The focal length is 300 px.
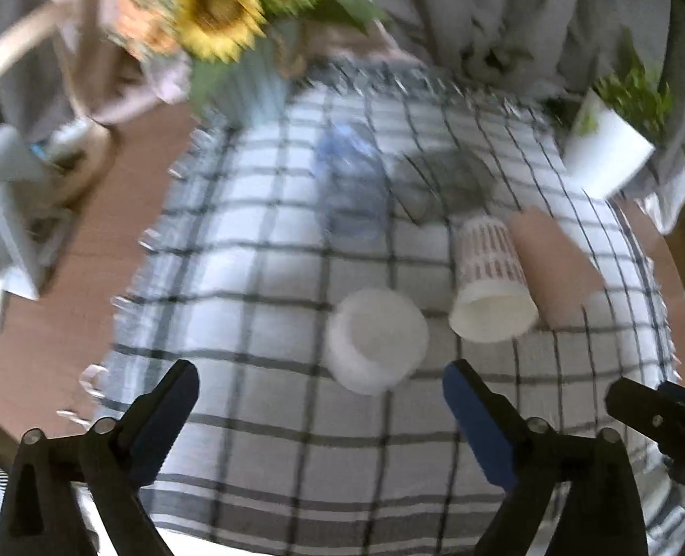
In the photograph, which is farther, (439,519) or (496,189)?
(496,189)

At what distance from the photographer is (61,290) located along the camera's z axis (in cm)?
24.2

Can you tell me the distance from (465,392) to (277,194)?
274mm

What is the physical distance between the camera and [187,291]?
0.248 m

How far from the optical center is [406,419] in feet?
0.691

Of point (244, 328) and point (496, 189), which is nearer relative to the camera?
point (244, 328)

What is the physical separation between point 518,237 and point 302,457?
26.6cm

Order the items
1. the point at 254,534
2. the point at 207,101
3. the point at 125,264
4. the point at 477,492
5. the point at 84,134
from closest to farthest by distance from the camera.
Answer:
the point at 254,534 → the point at 477,492 → the point at 207,101 → the point at 125,264 → the point at 84,134

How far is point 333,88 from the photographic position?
426mm

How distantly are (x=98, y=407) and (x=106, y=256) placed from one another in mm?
171

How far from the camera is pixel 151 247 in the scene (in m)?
0.269

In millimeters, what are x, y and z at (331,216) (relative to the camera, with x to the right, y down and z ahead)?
(-10, -55, 267)

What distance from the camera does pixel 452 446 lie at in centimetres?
20.0

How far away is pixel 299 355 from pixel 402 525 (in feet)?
0.531

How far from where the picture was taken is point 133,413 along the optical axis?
0.066m

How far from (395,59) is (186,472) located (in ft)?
1.997

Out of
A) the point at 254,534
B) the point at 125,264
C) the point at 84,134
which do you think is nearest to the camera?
the point at 254,534

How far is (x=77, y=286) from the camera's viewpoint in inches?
9.72

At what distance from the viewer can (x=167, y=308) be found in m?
0.239

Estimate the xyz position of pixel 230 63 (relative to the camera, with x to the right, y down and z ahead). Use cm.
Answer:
(-9.6, -19.2, 20.7)

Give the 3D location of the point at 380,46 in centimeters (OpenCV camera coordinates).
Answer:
(7.3, -39.7, 40.6)

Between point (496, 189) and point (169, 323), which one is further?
point (496, 189)

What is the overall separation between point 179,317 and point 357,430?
176 mm
